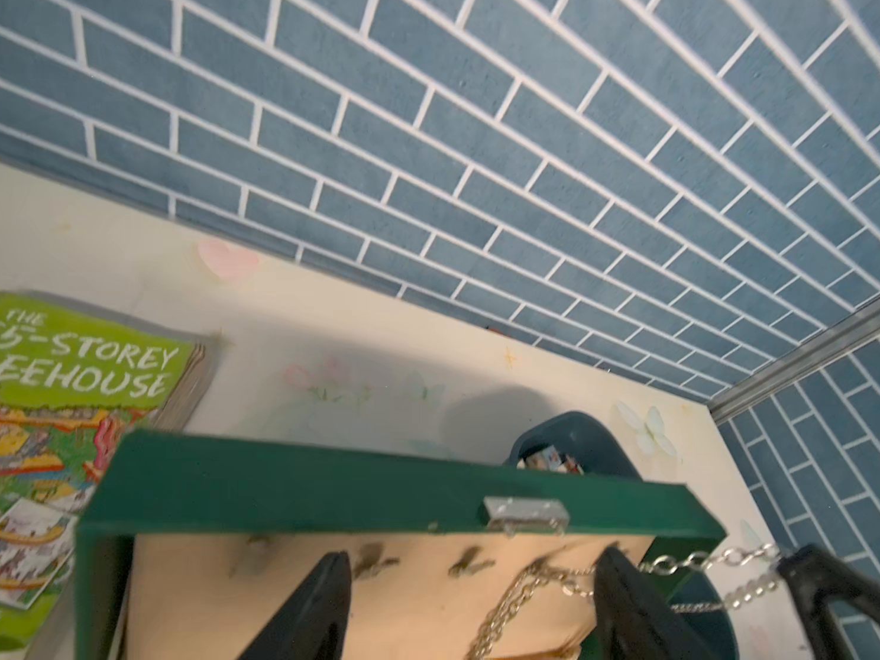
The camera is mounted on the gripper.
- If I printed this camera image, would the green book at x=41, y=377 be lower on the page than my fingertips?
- No.
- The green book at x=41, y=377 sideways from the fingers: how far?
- Should be 0.259 metres to the left.
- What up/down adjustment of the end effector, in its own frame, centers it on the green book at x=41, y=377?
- Move 0.043 metres down.
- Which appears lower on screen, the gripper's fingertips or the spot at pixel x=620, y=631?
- The spot at pixel x=620, y=631 is lower in the picture.
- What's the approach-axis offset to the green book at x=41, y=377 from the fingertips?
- Close to 0.140 metres.
